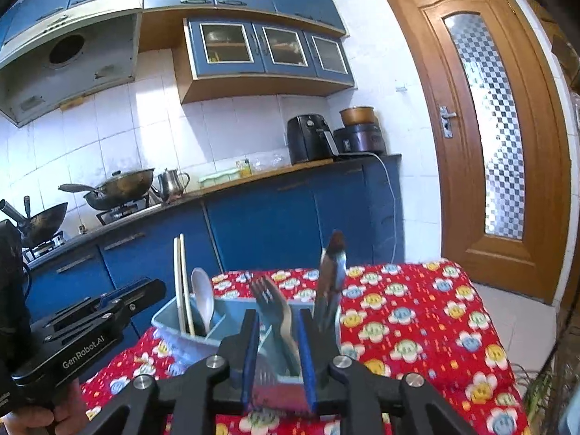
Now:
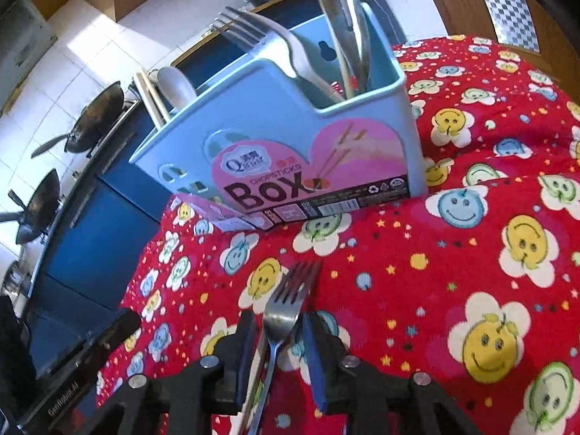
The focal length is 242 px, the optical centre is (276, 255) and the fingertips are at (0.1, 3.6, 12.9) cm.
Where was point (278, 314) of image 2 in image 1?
out of view
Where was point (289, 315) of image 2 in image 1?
out of view
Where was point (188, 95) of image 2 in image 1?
[208, 316]
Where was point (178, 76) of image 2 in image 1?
[207, 288]
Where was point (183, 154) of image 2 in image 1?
[186, 350]
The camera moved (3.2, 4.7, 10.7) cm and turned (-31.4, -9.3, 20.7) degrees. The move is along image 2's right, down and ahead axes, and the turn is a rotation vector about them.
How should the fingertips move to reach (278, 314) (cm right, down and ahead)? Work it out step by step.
In image 1: out of view, so can't triangulate
Depth ≈ 12.3 cm
Right of the camera = (x − centre x) × depth / focal length = (278 − 276) × 12.3 / 242 = 0.1 cm
Down from the camera = (y − centre y) × depth / focal length = (314 − 255) × 12.3 / 242 = 3.0 cm
From the fingertips = (right, down, depth) − fingertips = (0.1, 3.0, 12.3) − (0.1, 3.6, 12.9) = (0.0, -0.6, -0.6) cm
Between the fingers? yes
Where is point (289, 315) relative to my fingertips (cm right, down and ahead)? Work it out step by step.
In image 1: out of view, so can't triangulate
Depth ≈ 12.0 cm
Right of the camera = (x − centre x) × depth / focal length = (289 − 276) × 12.0 / 242 = 0.6 cm
Down from the camera = (y − centre y) × depth / focal length = (315 − 255) × 12.0 / 242 = 3.0 cm
From the fingertips = (right, down, depth) − fingertips = (0.6, 3.0, 12.0) − (0.1, 3.6, 12.9) = (0.5, -0.6, -0.9) cm
Between the fingers? yes
